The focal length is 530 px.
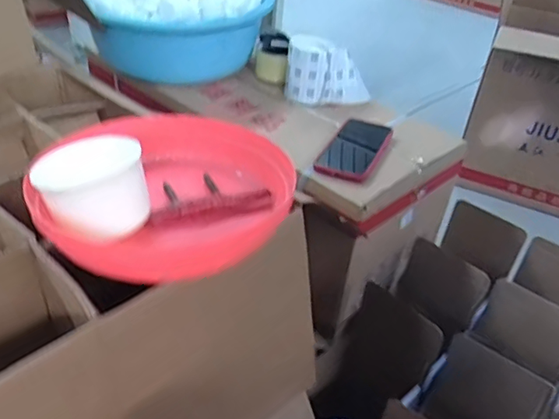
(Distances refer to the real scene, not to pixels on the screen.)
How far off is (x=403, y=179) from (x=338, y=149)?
0.158m

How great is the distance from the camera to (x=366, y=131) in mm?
890

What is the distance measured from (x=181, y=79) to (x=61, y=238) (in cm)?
63.5

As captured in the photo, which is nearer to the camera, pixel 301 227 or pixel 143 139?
pixel 301 227

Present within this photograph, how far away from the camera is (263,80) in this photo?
3.391ft

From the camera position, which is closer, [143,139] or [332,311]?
[143,139]

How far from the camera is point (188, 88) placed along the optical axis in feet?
3.283

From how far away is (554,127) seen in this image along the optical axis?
1557 millimetres

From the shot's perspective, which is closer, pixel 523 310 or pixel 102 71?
pixel 523 310

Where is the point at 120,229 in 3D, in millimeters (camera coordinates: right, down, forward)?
(-135, 17, 452)

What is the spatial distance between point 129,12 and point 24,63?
220mm

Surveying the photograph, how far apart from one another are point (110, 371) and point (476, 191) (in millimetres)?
1588

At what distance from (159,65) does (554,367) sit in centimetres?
83.5

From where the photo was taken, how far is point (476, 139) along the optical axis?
1.730 m

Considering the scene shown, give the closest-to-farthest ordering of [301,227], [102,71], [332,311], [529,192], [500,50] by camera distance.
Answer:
1. [301,227]
2. [332,311]
3. [102,71]
4. [500,50]
5. [529,192]

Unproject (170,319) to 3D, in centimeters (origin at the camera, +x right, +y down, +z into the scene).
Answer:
(-8.9, 8.9, 43.2)

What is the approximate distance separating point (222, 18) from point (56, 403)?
70.6 cm

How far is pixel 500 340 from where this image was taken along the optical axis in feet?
2.794

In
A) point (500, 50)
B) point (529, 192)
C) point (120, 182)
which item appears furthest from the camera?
point (529, 192)

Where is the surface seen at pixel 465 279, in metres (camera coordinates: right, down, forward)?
(0.290, 0.108, 0.829)

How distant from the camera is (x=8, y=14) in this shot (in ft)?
2.391

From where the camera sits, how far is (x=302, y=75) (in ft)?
3.055

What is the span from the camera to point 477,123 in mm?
1684
